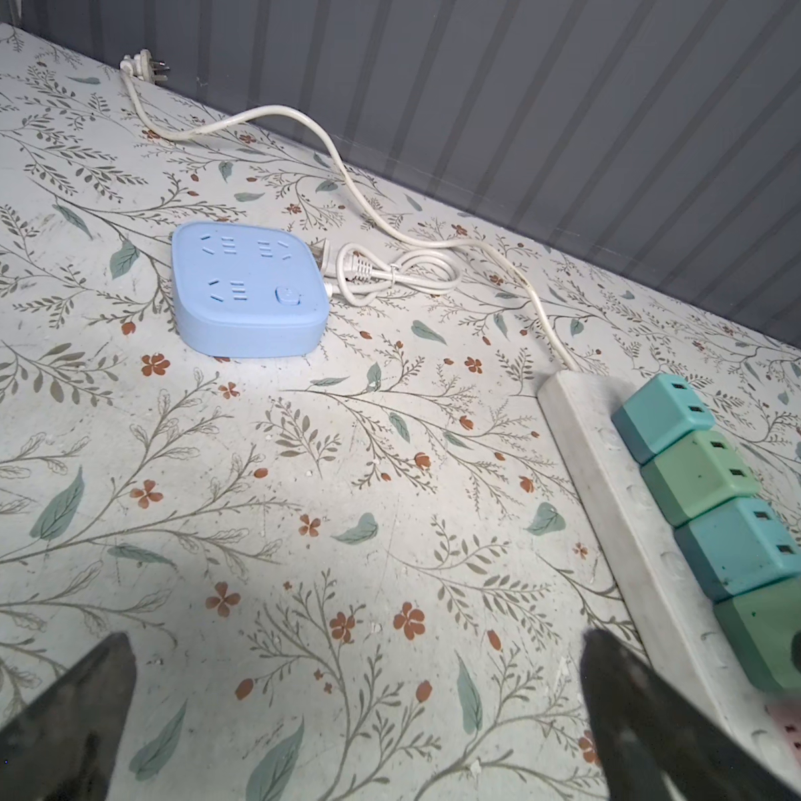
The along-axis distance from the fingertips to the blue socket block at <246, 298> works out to 0.219 m.
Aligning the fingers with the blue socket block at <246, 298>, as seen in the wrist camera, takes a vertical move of 0.015 m up.
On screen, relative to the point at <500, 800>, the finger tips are higher.
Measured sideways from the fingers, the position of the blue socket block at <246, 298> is 0.066 m to the left.
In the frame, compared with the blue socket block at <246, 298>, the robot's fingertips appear lower.
